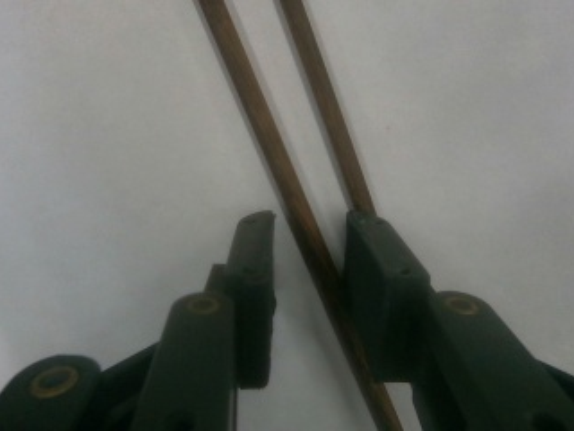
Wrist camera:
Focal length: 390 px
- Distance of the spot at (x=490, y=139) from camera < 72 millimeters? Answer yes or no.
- No.
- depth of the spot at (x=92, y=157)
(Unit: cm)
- 11.1 centimeters.
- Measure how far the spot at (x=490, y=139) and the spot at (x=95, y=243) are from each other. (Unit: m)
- 0.117 meters.
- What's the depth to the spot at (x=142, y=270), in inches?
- 4.4 inches.
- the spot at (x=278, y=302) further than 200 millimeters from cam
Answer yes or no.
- No.
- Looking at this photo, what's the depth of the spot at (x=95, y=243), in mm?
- 111 millimeters.
